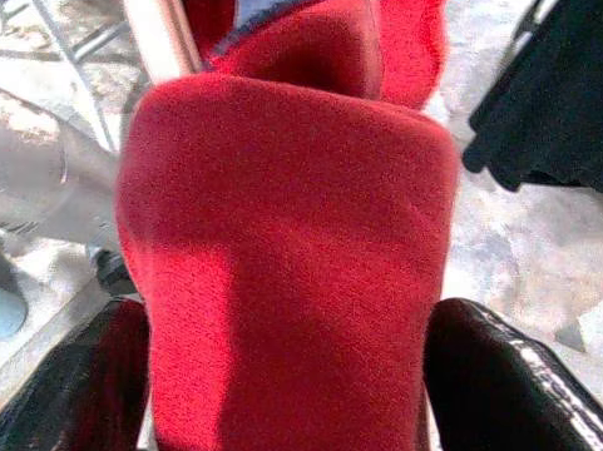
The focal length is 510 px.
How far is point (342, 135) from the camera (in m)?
0.079
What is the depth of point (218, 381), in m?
0.074
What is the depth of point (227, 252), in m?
0.075
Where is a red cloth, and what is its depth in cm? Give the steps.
Position in the image: (288, 278)
Edges: (152, 332), (422, 335)
Span in the image = √((422 − 152)² + (335 − 332)²) = 270 px
Actual span ≈ 4.1 cm
Depth = focal length × actual span ÷ span in the image = 510 × 4.1 ÷ 270 = 7.7 cm
